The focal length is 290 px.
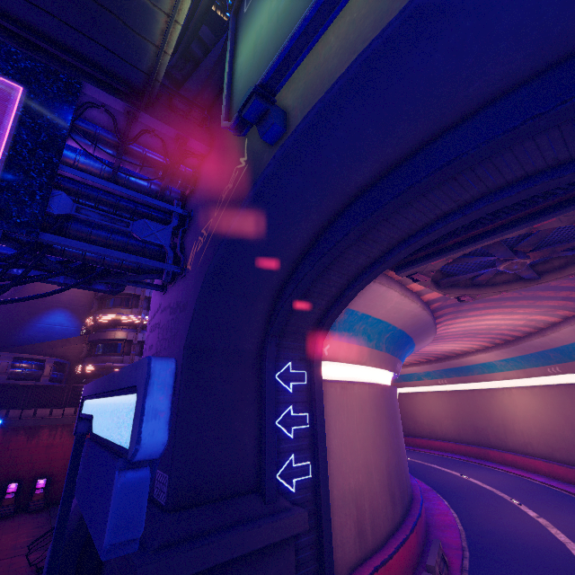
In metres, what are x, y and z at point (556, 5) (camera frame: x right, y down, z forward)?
(3.70, -3.87, 3.95)

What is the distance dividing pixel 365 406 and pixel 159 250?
11184 mm

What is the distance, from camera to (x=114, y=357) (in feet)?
88.8

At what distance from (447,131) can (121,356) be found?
30.4 metres

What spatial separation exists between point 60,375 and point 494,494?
3684 cm

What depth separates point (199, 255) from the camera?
866 cm

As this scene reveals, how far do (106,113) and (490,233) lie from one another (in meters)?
11.8

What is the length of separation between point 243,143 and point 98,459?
741 cm

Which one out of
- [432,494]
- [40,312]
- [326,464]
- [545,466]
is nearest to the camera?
[326,464]

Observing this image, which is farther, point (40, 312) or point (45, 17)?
point (40, 312)

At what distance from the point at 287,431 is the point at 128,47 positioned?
11.9 metres

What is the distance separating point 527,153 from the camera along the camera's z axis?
5812 millimetres

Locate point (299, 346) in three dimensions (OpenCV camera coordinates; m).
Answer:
(0.44, 2.15, 10.49)

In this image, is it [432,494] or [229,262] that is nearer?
[229,262]

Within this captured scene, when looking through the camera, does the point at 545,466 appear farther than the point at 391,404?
Yes

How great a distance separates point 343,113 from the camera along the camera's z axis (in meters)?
5.51

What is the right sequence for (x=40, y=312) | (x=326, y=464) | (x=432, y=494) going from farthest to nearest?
(x=40, y=312)
(x=432, y=494)
(x=326, y=464)

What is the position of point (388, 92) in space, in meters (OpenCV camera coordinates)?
(1.82, -3.51, 5.19)

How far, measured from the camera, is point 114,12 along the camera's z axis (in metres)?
6.96

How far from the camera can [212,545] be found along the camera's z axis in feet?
21.0

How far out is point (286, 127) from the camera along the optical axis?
6.01 meters

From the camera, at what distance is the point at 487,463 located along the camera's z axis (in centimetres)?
3147

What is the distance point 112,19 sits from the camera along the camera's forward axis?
7.09 meters
